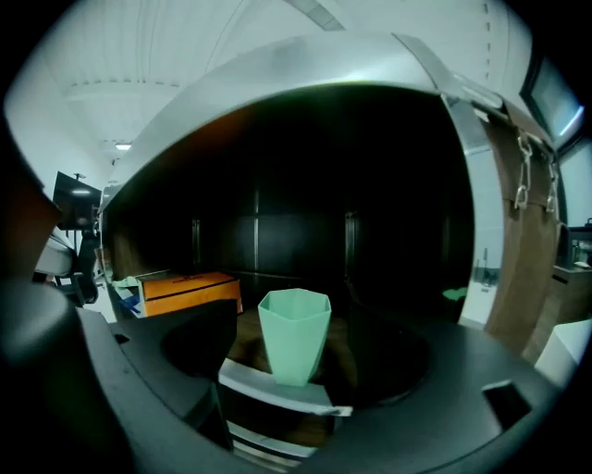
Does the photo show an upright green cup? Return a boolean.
true

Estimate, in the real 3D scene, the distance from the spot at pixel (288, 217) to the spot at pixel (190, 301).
roughly 41.5 cm

